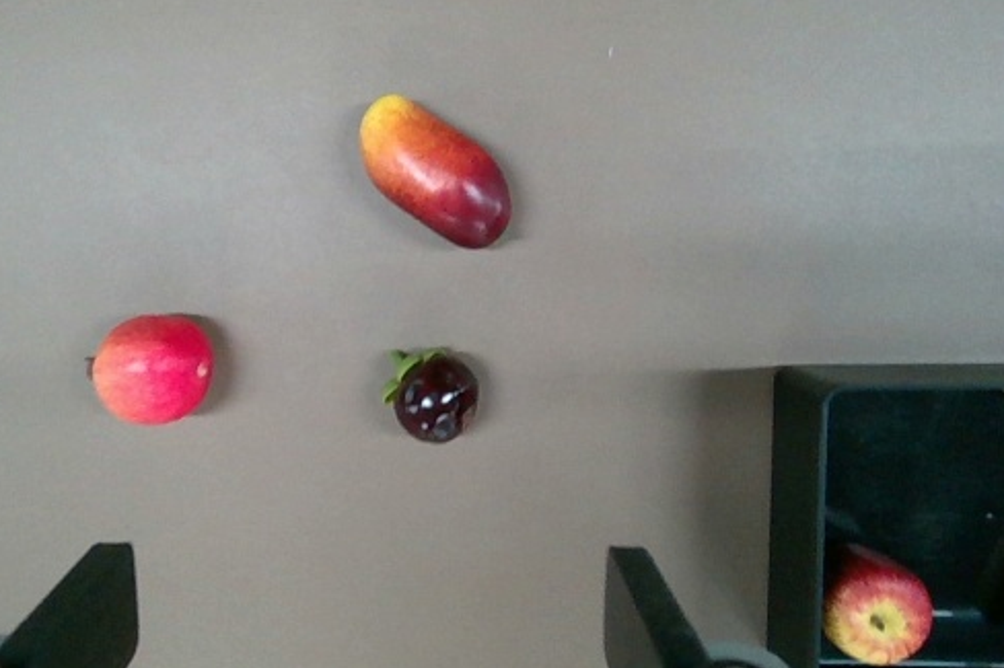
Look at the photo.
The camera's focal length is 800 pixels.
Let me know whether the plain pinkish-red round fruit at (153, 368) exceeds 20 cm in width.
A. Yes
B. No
B
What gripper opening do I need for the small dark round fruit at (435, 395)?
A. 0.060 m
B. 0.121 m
A
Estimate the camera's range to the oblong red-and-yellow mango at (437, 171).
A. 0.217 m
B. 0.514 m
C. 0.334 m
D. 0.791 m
B
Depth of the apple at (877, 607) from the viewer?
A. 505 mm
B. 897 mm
A
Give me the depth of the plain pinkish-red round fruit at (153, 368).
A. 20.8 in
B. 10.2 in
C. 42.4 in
A
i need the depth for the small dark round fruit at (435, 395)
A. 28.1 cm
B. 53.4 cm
B
